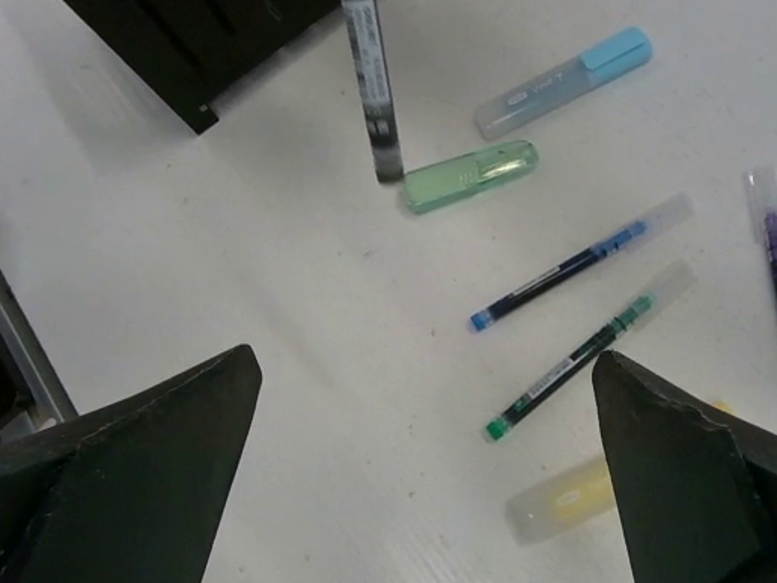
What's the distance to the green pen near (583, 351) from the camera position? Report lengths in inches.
12.5 inches

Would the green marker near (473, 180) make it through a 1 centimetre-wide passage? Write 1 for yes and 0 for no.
0

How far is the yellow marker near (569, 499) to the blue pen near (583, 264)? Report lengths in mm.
127 millimetres

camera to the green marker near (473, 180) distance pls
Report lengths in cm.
35.8 centimetres

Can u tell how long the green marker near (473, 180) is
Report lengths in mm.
84 millimetres

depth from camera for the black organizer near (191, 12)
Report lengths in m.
0.352 metres

